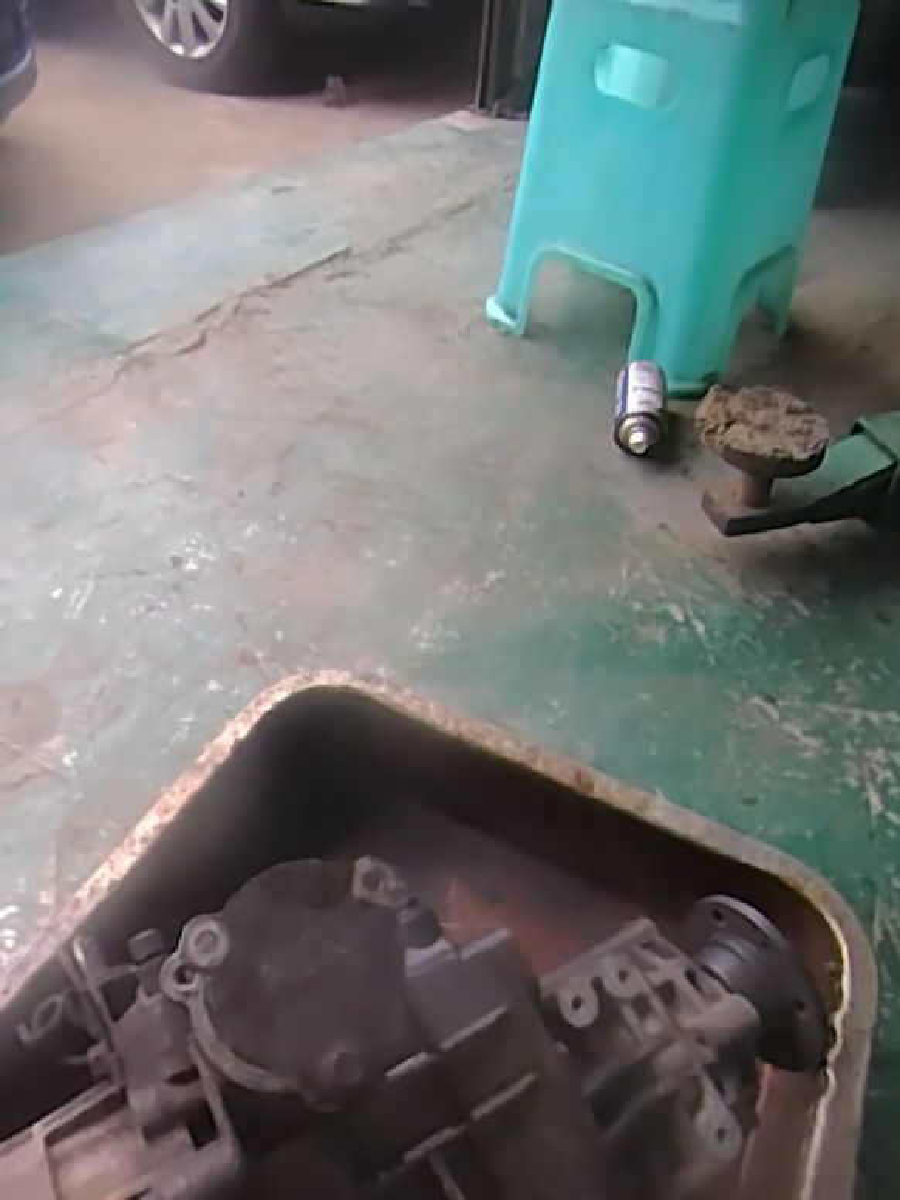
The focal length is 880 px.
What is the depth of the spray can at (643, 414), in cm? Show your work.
Opposite edges: (642, 360), (638, 456)
Actual span ≈ 12.0 cm
Span in the image = √((642 - 638)² + (456 - 360)²) = 96 px
Depth = focal length · actual span / span in the image = 880 · 12.0 / 96 = 110.0 cm
